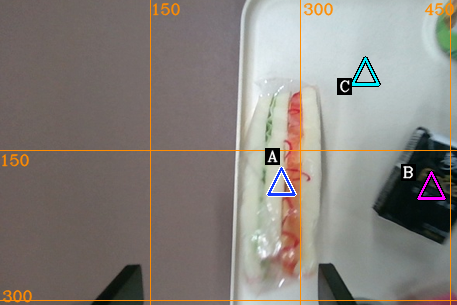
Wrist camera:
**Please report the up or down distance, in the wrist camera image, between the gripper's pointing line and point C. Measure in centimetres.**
up 11.5 centimeters

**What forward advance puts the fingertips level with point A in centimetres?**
8.5 centimeters

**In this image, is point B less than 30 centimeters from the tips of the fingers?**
yes

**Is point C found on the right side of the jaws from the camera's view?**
yes

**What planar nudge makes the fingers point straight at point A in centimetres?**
right 3.2 centimeters, up 2.9 centimeters

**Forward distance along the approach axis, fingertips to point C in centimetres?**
9.3 centimeters

